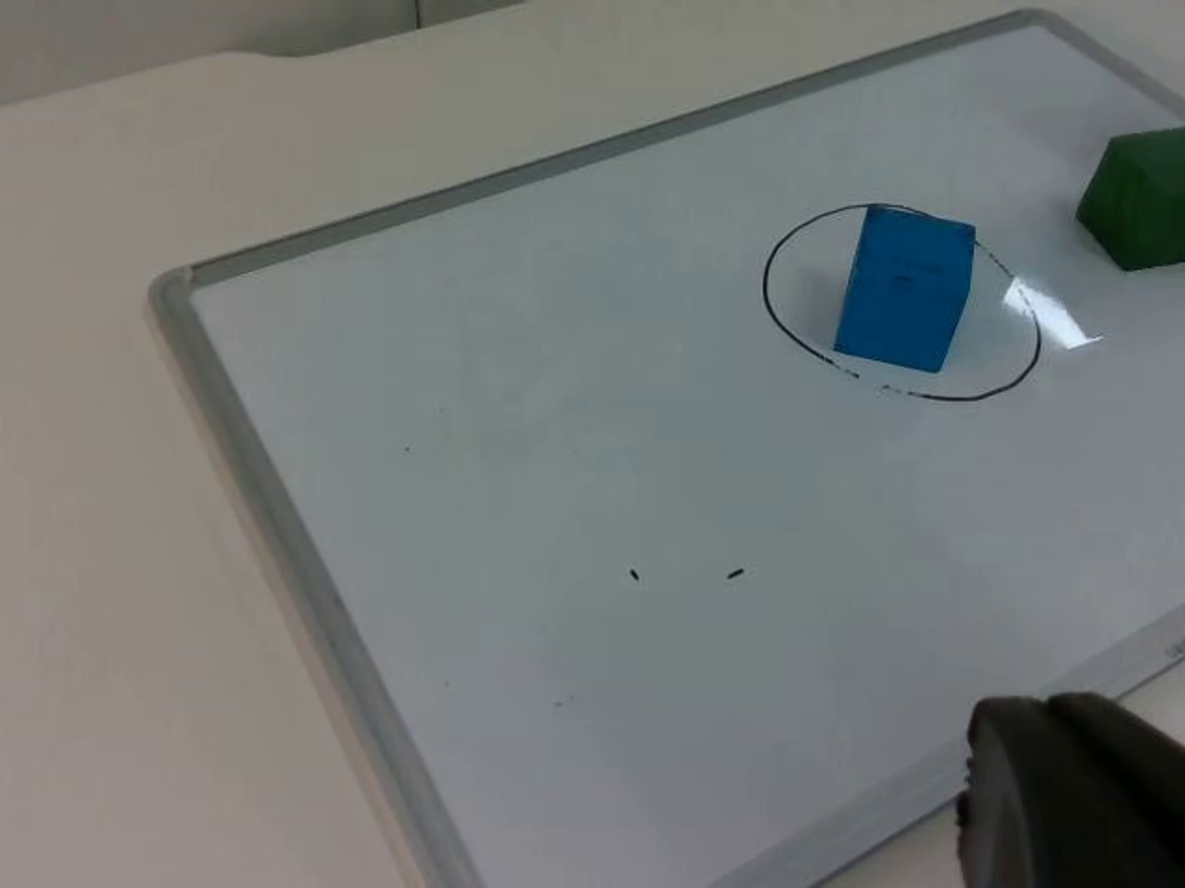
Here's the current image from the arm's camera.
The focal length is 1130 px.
After a horizontal flip of the picture, would the black hand-drawn circle located at (821, 356) sit further to the right or left than the green cube located at (1134, 202)?
=> right
Rotate this picture by 180°. Which side is the green cube located at (1134, 202) on relative to the black hand-drawn circle located at (821, 356), left or right?
=> left
If y coordinates were measured upward from the bottom edge of the photo, which of the green cube located at (1134, 202) or the drawn circle located at (993, 356) would have the smaller y?
=> the drawn circle
Scanning this photo from bottom to top, which do you reach first, the green cube located at (1134, 202) or the black hand-drawn circle located at (821, 356)?
=> the black hand-drawn circle
